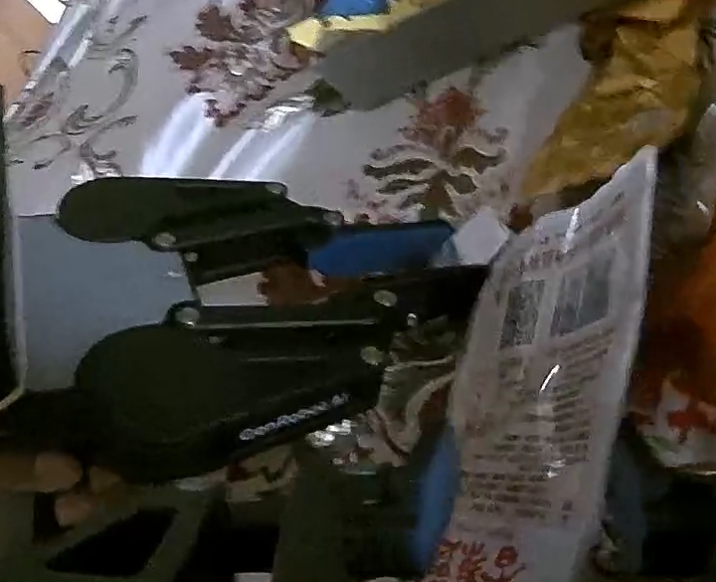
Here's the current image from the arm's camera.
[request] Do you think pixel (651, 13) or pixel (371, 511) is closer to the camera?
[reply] pixel (371, 511)
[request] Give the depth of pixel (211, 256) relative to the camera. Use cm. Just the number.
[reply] 25.2
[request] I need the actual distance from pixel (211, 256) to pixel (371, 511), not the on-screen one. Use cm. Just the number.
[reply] 17.2
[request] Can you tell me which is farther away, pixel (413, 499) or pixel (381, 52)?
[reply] pixel (381, 52)
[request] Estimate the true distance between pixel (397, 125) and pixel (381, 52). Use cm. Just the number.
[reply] 3.4
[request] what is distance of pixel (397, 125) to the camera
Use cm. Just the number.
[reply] 33.1
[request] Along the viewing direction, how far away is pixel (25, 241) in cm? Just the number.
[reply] 22.7
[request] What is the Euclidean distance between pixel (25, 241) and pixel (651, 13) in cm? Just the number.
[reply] 22.5
